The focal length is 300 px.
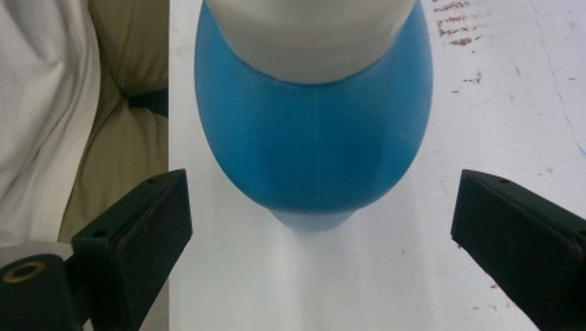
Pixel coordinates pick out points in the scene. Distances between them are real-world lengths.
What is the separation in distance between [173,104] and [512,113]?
261mm

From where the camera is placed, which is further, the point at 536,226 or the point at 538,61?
the point at 538,61

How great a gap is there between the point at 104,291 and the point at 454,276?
209 millimetres

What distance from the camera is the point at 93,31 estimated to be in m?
0.367

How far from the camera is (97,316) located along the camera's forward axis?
63mm

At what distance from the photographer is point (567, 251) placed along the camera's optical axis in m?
0.060

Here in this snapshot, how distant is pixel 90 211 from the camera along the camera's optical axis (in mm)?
334

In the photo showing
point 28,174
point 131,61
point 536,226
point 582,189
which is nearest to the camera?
point 536,226

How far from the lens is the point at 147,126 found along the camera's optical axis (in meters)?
0.383

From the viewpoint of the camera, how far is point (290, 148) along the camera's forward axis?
0.053 m

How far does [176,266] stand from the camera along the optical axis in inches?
8.40

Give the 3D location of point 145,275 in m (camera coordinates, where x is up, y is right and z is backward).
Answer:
(-0.026, -0.034, -0.070)

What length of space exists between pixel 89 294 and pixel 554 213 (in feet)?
0.336

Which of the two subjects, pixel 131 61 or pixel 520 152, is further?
pixel 131 61

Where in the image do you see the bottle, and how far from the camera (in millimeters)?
(314, 138), 52 millimeters

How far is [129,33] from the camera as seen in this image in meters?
0.386

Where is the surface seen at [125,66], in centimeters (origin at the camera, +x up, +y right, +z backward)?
(13.3, -22.6, -40.2)

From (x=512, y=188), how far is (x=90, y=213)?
38.5cm
